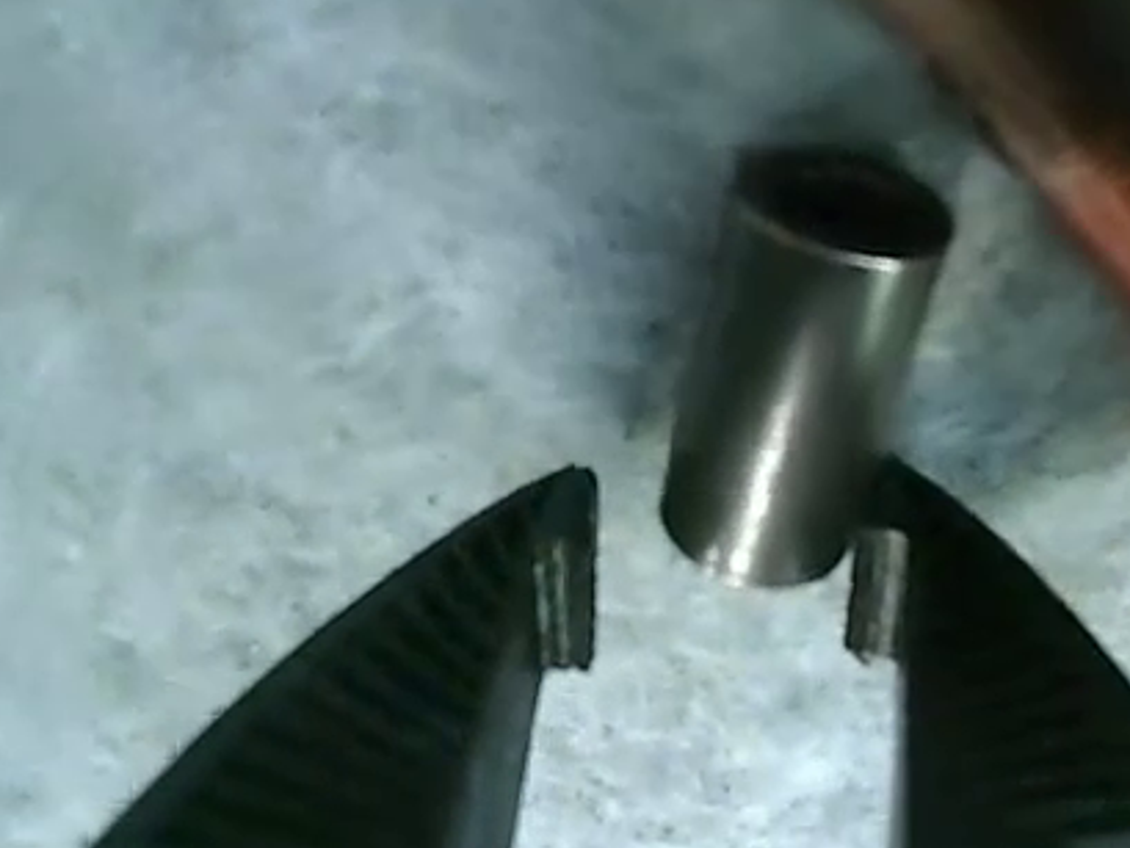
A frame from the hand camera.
<question>What does the steel sleeve measure across in cm?</question>
<answer>approx. 1.6 centimetres</answer>
<question>Measure longest side of the steel sleeve. (in cm)</question>
<answer>approx. 3.7 centimetres</answer>
<question>What's the depth of the table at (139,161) in this frame in cm?</question>
<answer>approx. 11.0 centimetres</answer>
<question>distance the copper bolt at (968,81) and the table
(in cm)</question>
<answer>approx. 7.2 centimetres</answer>
